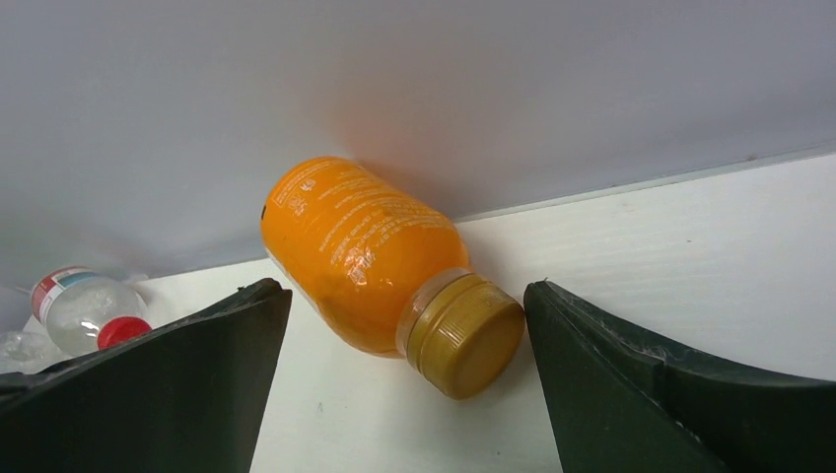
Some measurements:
Q1. If a cloth were dragged sideways across the view toward the right, which would be the final one it met, the bottle at 367,248 or the red cap at 126,327?
1) the red cap
2) the bottle
A1. 2)

Q2. Sweeping upward from the bottom border of the picture, would the red cap at 126,327 be reached before the bottle at 367,248?
1) yes
2) no
A2. 1)

Q3. Suppose a robot must pull the red cap at 126,327, not push it, so it lines up with the image centre. Which side of the red cap at 126,327 should the gripper hold, right or left?
1) right
2) left
A3. 1)

